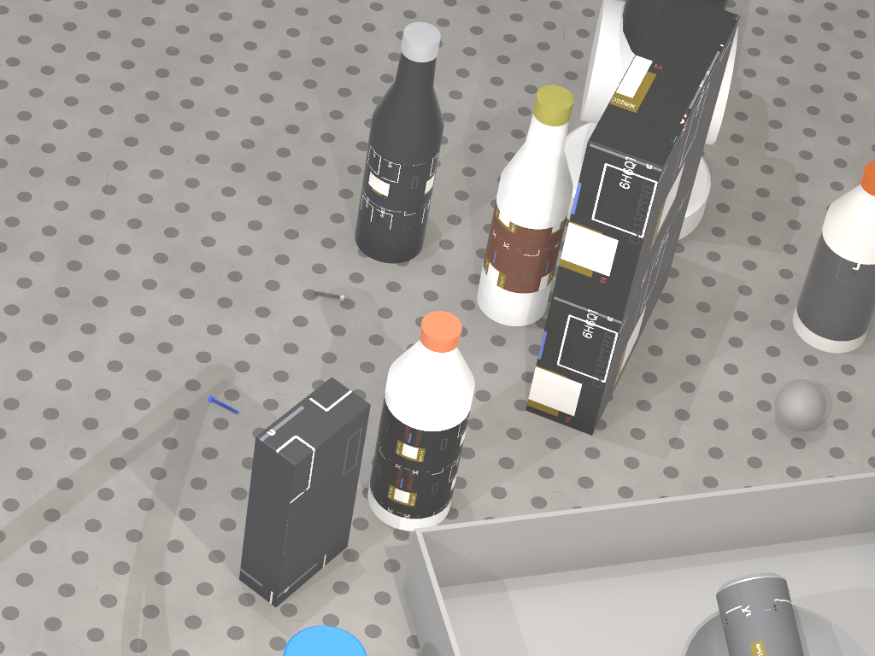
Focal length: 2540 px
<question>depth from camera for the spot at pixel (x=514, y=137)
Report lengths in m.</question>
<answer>2.31 metres</answer>
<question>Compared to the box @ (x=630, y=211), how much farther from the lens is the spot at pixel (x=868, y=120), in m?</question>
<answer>0.50 metres</answer>
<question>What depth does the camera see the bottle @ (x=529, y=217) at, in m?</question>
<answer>2.06 metres</answer>
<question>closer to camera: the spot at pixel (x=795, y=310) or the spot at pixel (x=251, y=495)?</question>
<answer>the spot at pixel (x=251, y=495)</answer>
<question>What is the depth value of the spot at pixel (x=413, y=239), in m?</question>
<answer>2.17 metres</answer>
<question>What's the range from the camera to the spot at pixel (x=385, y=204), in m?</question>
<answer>2.13 metres</answer>
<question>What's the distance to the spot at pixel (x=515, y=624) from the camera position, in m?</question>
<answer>1.93 metres</answer>
